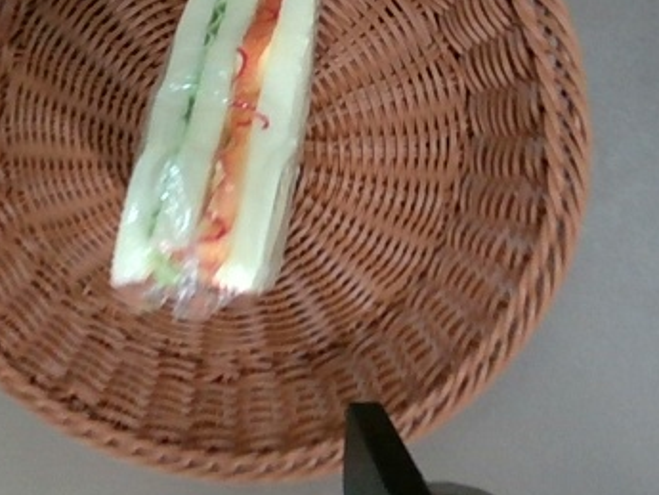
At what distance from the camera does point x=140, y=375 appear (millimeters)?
About 362 millimeters.
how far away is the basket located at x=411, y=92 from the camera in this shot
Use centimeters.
About 32.3 centimeters.
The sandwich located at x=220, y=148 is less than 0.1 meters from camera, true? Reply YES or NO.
NO.
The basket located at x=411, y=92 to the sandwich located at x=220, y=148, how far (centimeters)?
About 11.1 centimeters.
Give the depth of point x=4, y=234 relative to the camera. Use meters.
About 0.346 meters.
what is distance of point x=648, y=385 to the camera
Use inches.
About 15.3 inches.
